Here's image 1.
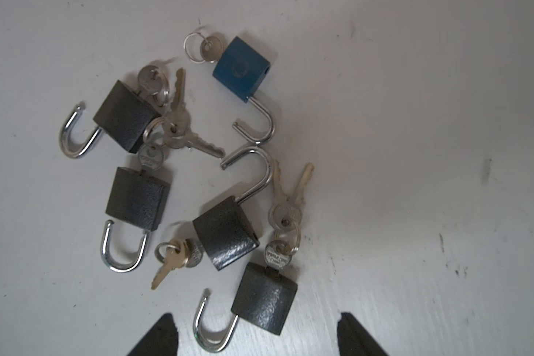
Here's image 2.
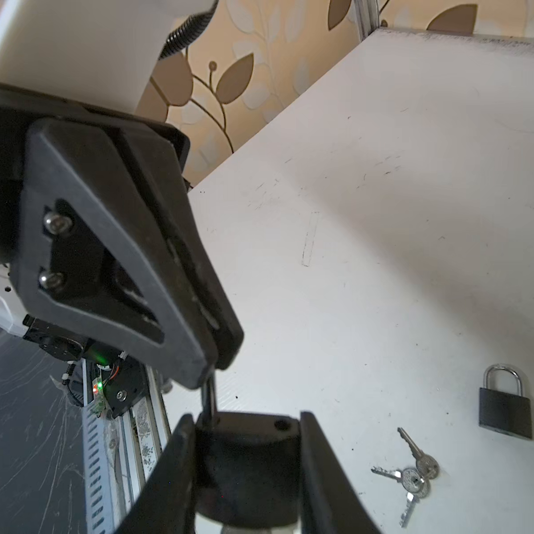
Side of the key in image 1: left.
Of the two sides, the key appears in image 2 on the right.
